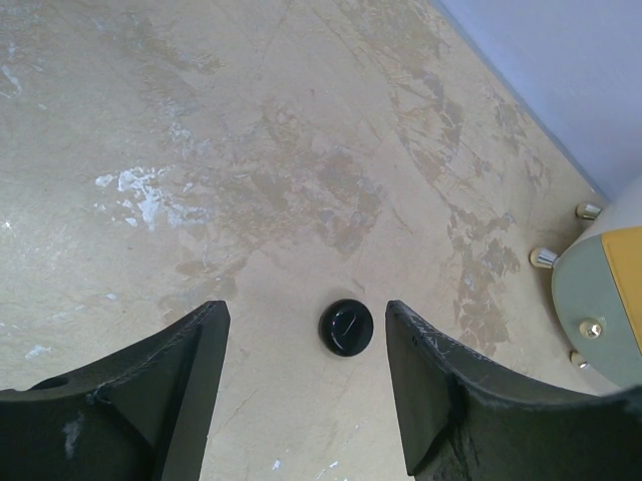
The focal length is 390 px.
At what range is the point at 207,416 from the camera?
122 millimetres

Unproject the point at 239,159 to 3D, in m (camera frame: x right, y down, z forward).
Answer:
(-0.069, -0.067, 0.311)

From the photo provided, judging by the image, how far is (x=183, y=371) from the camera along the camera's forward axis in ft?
0.33

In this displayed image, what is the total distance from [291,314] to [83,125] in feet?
0.67

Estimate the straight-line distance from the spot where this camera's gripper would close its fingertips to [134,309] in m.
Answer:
0.17

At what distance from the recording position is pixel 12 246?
0.24m

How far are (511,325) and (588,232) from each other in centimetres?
13.1

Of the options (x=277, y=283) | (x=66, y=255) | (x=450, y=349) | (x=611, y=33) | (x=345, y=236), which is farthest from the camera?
(x=611, y=33)

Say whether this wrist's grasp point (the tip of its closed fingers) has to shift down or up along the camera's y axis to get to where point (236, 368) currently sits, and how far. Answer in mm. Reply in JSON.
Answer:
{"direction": "down", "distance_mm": 71}

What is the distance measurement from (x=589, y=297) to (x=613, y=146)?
0.23 meters

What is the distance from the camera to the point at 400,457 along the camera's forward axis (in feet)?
1.21

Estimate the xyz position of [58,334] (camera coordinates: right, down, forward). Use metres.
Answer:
(-0.172, 0.058, 0.248)

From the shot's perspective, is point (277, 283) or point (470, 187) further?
point (470, 187)

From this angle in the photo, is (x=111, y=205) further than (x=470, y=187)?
No

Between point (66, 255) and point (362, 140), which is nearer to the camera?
point (66, 255)

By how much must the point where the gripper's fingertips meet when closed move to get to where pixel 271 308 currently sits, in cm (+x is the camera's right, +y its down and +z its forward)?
(-3.6, 2.7, 16.9)

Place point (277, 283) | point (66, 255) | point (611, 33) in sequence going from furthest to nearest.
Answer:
point (611, 33)
point (277, 283)
point (66, 255)

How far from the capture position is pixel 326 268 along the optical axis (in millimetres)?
343

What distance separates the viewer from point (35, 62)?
249 mm

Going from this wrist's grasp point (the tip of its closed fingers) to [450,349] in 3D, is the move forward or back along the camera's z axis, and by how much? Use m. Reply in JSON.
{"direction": "back", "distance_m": 0.054}

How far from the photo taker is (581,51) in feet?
1.40

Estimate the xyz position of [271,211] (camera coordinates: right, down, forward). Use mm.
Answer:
(-45, -26, 321)

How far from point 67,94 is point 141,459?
26.6 cm

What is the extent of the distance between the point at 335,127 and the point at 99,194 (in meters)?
0.20

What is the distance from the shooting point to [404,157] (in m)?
0.39

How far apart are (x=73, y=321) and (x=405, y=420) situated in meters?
0.23

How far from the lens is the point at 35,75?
0.25 meters
